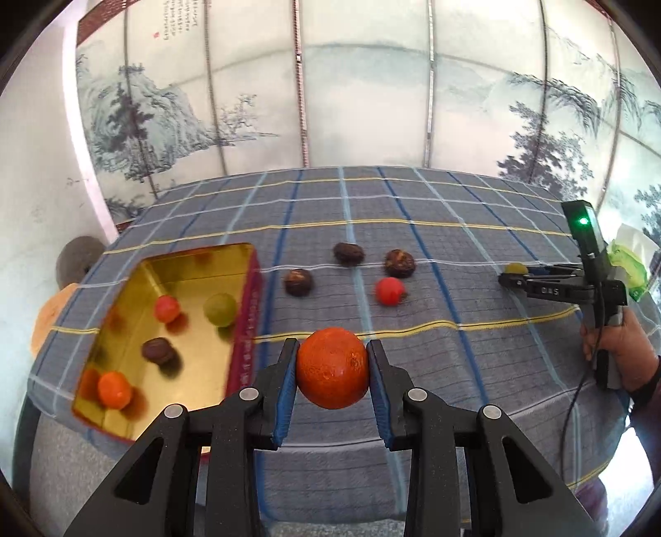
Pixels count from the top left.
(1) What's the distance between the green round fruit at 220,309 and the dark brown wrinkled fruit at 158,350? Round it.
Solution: 3 inches
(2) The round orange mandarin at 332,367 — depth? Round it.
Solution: 4 inches
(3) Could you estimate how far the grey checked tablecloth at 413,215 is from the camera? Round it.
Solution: 17 inches
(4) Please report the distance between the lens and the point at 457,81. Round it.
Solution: 26 inches
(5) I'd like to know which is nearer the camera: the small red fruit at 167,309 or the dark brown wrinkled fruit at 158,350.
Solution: The dark brown wrinkled fruit
